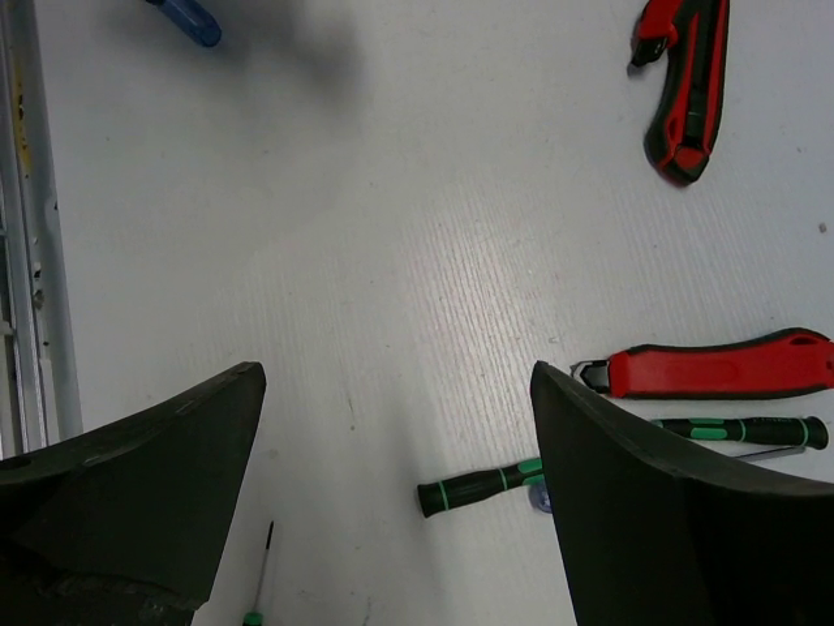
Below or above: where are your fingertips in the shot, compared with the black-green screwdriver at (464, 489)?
In the shot, the fingertips are above the black-green screwdriver at (464, 489).

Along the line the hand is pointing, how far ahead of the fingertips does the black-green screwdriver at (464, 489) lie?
Roughly 2.4cm.

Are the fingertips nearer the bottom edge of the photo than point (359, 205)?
Yes.

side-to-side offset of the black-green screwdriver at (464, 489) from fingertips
My estimate is 3.2cm to the right.

